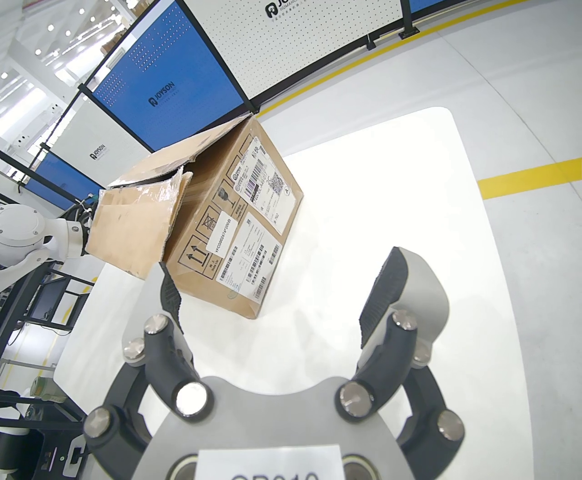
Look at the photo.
- measured depth of the spot at <311, 280> (inches): 12.0
- depth order the spot at <161, 95> vs the spot at <486, 269> - farther: spot at <161, 95>
- the spot at <203, 222> distance from the spot at <216, 282> (inches): 2.9
- distance between the spot at <137, 128> and the spot at <161, 95> (inches): 22.2
- estimated depth of the spot at <203, 222> (inches): 9.3
